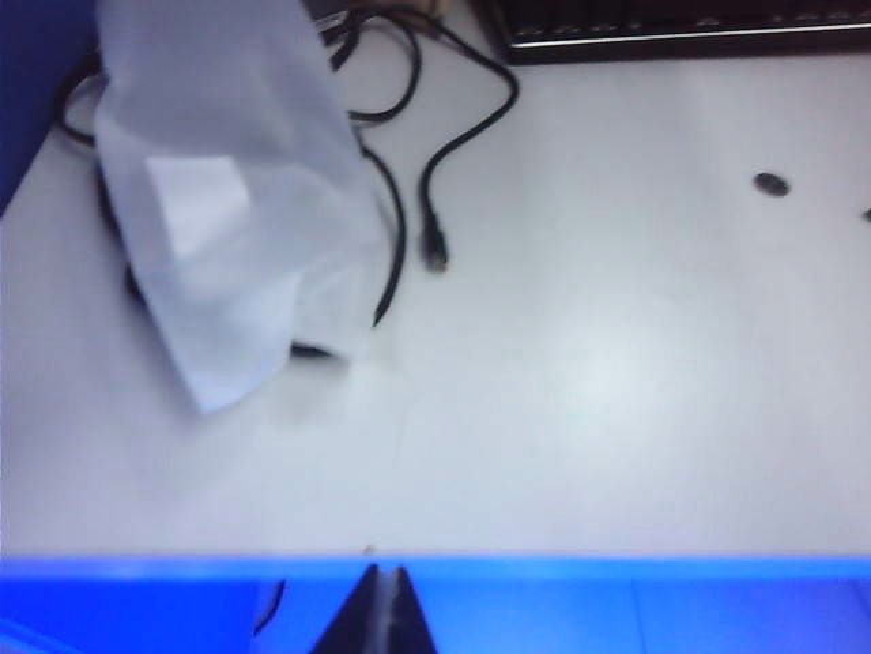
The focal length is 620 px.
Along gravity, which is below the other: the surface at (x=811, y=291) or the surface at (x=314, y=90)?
It's the surface at (x=811, y=291).
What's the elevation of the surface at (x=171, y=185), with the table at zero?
It's 3.1 cm up.
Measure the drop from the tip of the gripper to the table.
The drop is 10.8 cm.
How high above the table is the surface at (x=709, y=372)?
Its height is 0.0 cm.
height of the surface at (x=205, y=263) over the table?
Its height is 3.4 cm.
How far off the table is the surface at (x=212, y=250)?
Its height is 3.3 cm.
